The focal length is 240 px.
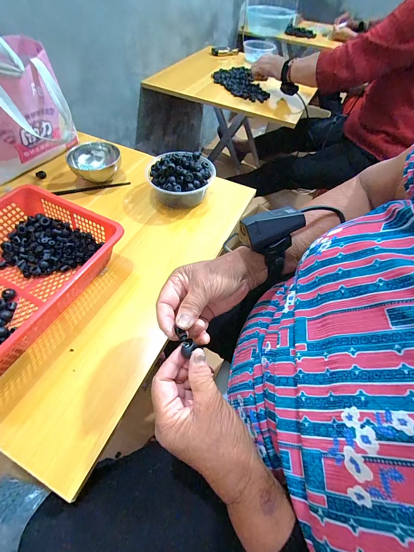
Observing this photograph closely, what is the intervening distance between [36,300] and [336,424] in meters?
0.421

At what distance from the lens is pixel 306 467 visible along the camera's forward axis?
16.8 cm

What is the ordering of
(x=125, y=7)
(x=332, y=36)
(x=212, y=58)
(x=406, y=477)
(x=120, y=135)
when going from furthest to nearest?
(x=332, y=36), (x=212, y=58), (x=120, y=135), (x=125, y=7), (x=406, y=477)

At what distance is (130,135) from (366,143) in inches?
33.10

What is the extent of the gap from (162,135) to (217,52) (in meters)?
0.434

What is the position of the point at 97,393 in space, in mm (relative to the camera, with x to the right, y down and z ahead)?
(-141, 152, 311)

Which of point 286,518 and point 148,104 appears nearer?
point 286,518

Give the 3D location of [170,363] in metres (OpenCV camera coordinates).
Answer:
(-0.037, 0.090, 0.246)

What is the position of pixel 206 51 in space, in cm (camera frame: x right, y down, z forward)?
(-0.4, -100.3, 107.2)

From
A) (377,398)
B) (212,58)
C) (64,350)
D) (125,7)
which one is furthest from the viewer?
(212,58)

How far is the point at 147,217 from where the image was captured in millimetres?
495

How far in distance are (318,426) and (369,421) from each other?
38mm

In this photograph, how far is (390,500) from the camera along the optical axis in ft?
0.412

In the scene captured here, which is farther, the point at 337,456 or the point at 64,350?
the point at 64,350

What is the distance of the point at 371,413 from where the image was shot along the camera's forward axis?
146mm

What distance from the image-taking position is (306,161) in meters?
1.013

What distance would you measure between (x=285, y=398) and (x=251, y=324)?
0.131 m

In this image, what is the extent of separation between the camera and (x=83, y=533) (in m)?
0.255

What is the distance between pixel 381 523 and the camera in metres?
0.125

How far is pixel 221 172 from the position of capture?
1600 mm

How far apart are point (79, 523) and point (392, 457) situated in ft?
1.055

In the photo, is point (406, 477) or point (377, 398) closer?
point (406, 477)

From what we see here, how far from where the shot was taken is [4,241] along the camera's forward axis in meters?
0.407
